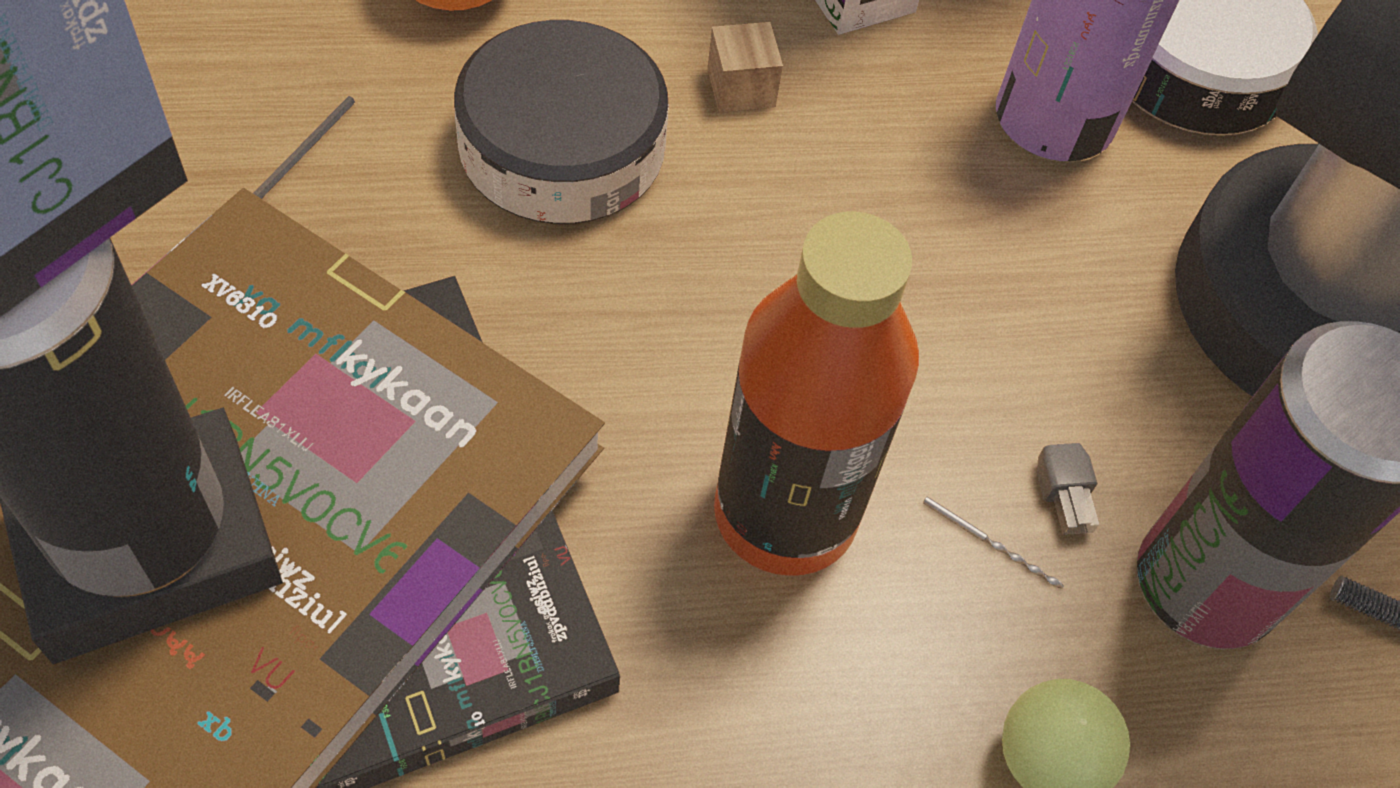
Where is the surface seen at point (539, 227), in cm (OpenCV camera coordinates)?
(-6.4, -6.7, 58.6)

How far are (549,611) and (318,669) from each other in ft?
0.253

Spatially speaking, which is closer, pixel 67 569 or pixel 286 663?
pixel 67 569

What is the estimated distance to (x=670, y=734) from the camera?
0.483 m

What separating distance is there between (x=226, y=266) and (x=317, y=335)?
4.5cm

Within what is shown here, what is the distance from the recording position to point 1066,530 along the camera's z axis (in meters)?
0.525

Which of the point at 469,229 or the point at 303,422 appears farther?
the point at 469,229

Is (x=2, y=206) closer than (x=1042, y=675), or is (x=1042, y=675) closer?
(x=2, y=206)

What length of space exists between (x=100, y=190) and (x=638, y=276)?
275mm

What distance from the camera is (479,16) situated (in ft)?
2.109

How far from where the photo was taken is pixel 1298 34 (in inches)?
24.60

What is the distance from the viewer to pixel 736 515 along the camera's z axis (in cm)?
49.8

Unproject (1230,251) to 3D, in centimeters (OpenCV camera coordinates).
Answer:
(20.3, -5.5, 56.1)

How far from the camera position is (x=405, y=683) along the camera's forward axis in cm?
46.8

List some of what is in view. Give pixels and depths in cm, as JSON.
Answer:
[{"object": "cube", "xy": [744, 66], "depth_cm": 60.5}]

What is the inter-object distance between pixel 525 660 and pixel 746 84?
0.267 m

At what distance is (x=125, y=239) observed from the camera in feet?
1.864

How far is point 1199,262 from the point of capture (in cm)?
56.6
